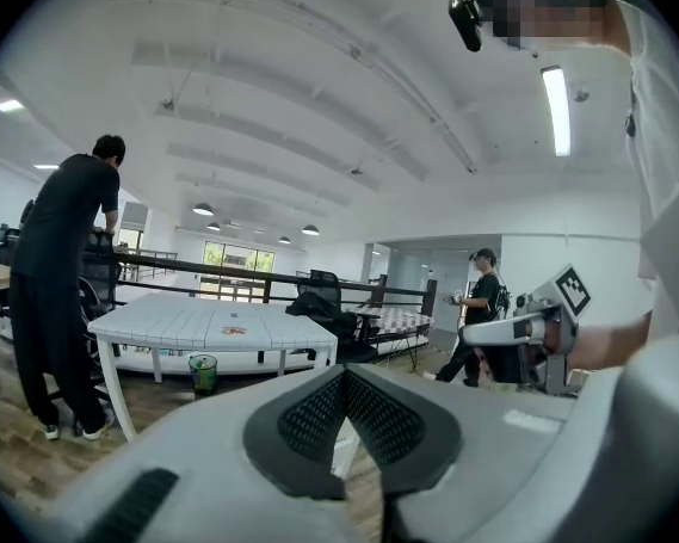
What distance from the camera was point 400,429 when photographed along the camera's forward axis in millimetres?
60

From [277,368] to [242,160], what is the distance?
5080 mm

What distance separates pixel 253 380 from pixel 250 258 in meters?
5.598

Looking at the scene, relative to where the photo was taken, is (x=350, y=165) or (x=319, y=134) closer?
(x=319, y=134)

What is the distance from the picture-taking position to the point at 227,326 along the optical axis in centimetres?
84.2

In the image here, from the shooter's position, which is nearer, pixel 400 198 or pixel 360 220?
pixel 400 198

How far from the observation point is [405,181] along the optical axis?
436.7 cm

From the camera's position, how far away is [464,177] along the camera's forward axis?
3.112 m

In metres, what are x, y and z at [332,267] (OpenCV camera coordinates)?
(-0.245, -0.126, 6.217)

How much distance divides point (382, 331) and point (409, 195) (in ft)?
12.658

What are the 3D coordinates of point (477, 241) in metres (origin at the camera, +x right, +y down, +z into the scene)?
(2.883, -0.650, 3.222)

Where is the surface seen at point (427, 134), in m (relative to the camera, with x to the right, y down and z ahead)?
(1.511, -2.386, 2.527)

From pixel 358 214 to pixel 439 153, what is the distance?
10.052ft

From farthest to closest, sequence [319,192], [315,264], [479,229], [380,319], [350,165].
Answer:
[315,264] → [319,192] → [350,165] → [479,229] → [380,319]

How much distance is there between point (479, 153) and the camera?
2.368 meters

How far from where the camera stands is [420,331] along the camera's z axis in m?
3.289

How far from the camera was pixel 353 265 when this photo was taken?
5.426 meters

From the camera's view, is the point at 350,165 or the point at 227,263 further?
the point at 227,263

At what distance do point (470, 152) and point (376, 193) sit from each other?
9.508ft

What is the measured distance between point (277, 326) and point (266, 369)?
915 millimetres

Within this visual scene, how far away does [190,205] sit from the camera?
5.036 m

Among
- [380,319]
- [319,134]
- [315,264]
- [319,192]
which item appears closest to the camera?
[380,319]

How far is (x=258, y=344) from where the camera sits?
30.50 inches
